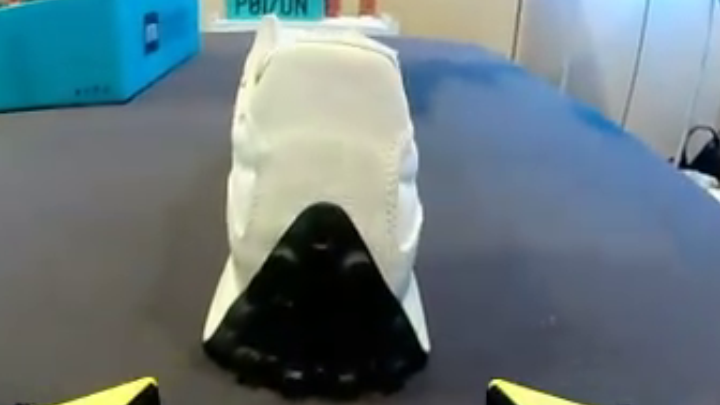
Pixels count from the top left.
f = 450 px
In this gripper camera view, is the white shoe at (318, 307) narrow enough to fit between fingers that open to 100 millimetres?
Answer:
Yes.
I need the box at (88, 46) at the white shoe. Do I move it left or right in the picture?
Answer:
Right.
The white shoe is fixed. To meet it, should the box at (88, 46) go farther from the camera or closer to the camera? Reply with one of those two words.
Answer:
Closer.
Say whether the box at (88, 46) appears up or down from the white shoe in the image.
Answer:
Up.
